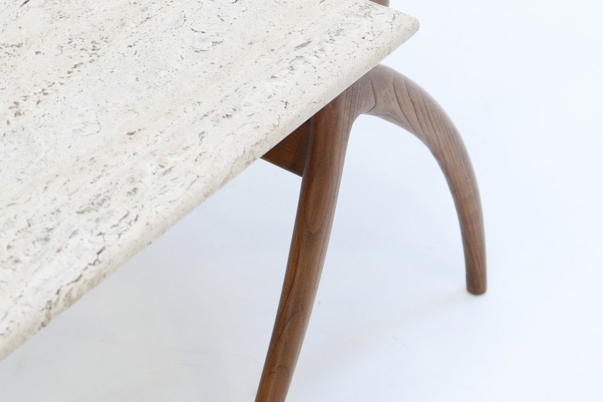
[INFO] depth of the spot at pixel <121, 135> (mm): 1682
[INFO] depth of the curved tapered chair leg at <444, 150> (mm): 2337
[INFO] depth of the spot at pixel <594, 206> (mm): 2611
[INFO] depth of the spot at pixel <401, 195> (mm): 2654
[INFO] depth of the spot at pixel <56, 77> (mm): 1742
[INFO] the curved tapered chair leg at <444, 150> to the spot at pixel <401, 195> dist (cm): 33
